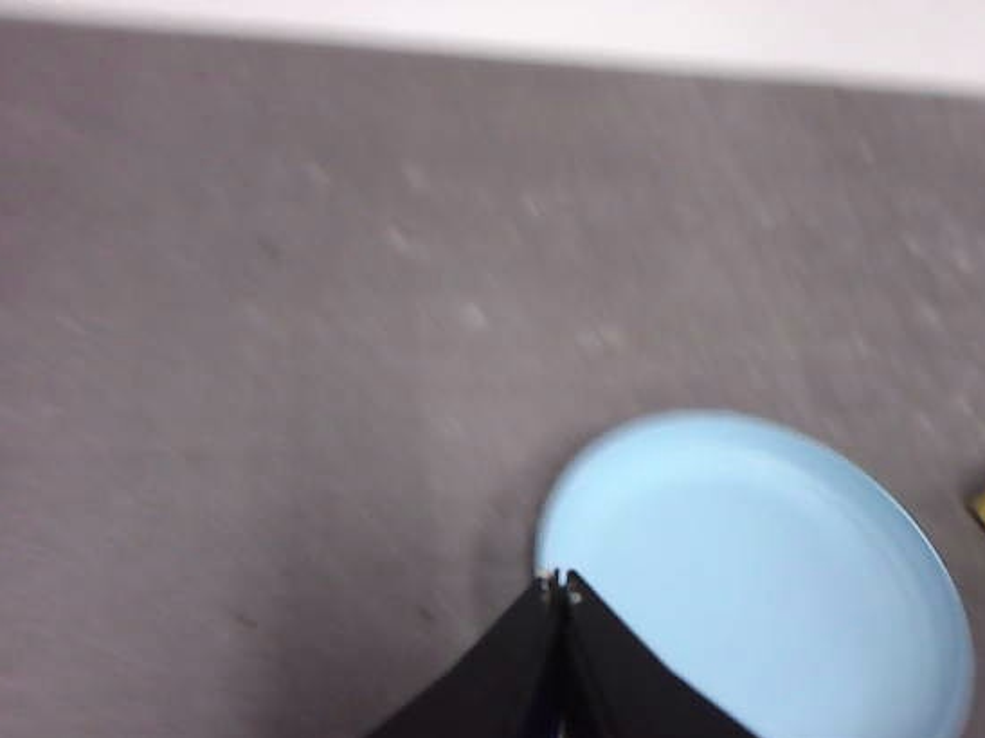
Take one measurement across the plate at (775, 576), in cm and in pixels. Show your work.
True span ≈ 21.0 cm
Edge pixels: (596, 441), (964, 721)
Span in pixels = √((964 − 596)² + (721 − 441)²) = 462 px
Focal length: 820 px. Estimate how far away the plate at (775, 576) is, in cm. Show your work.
Distance = focal length × true span ÷ span in pixels = 820 × 21.0 ÷ 462 = 37.3 cm
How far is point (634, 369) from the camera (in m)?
0.49
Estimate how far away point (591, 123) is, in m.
0.66
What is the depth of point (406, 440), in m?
0.42
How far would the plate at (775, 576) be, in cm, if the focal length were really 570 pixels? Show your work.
Distance = focal length × true span ÷ span in pixels = 570 × 21.0 ÷ 462 = 25.9 cm
